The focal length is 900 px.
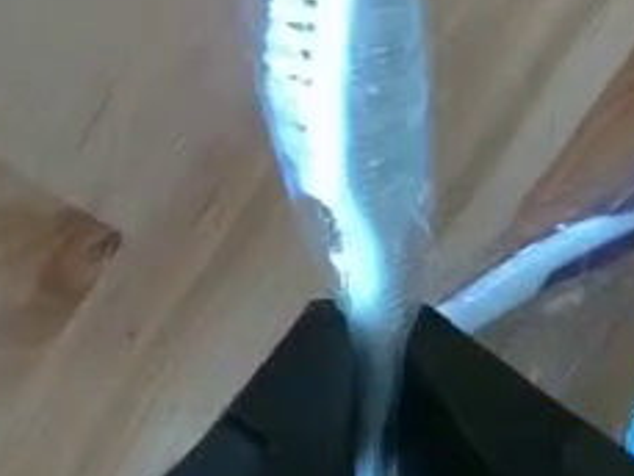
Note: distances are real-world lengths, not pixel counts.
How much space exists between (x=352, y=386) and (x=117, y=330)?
1.74 inches

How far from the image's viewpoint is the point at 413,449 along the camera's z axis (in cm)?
8.6

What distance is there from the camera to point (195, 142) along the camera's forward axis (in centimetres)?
11.3

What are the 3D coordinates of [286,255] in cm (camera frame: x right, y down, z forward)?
(-0.4, 0.2, 12.1)

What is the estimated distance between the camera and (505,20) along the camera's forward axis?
0.396 ft

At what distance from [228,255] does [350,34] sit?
0.04 m

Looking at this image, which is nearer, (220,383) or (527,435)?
(527,435)

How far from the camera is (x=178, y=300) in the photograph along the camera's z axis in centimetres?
11.8

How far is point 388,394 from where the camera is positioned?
0.09 meters

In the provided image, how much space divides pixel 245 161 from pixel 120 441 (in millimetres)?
42

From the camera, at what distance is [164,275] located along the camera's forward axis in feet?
0.38

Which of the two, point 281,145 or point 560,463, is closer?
point 560,463

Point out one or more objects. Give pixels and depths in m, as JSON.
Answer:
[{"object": "white toothbrush", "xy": [325, 20], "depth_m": 0.091}]

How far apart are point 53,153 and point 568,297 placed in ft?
0.24

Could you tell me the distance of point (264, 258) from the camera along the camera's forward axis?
120mm

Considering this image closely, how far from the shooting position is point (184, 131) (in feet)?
0.37

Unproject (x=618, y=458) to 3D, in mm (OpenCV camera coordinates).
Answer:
(22, 16, 68)
